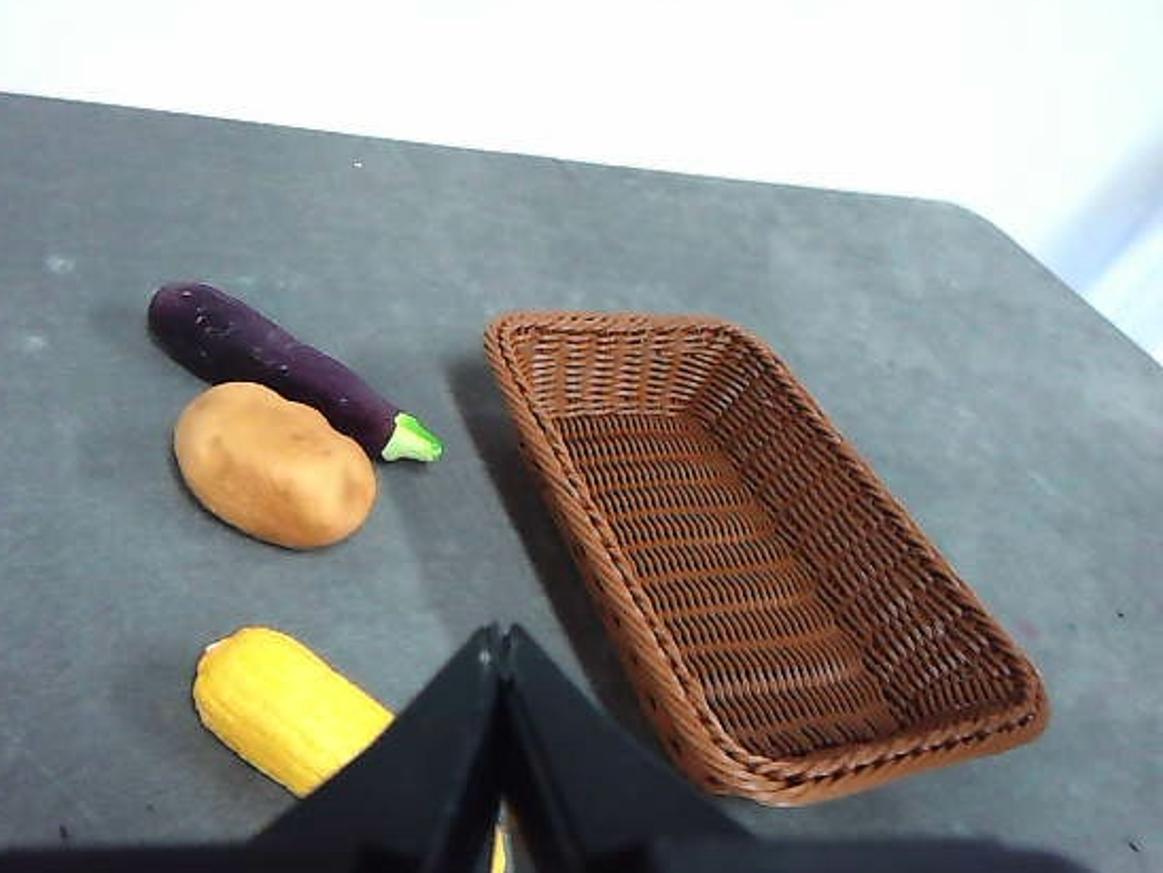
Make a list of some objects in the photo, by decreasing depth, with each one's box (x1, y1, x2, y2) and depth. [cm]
brown wicker basket: [486, 312, 1048, 805], 50.2 cm
purple eggplant: [149, 283, 444, 461], 49.5 cm

